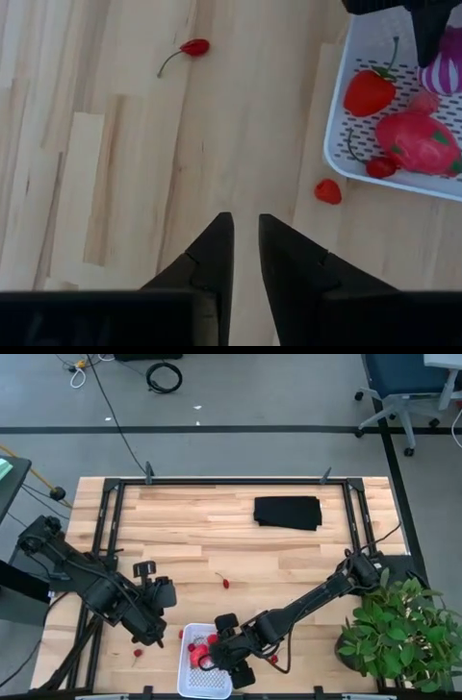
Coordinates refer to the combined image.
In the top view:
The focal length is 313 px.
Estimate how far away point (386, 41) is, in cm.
30.2
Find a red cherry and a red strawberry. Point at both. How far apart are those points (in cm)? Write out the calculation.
Red cherry: pixel (194, 48), depth: about 34.4 cm
Red strawberry: pixel (369, 92), depth: about 28.6 cm
Offset in the image plane: about 17.7 cm
Depth offset = 34.4 - 28.6 = 5.8 cm
Total distance = sqrt(offset in the image plane^2 + depth offset^2) = sqrt(17.7^2 + 5.8^2) = 18.6 cm
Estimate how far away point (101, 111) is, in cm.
37.1
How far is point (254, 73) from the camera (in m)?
0.338
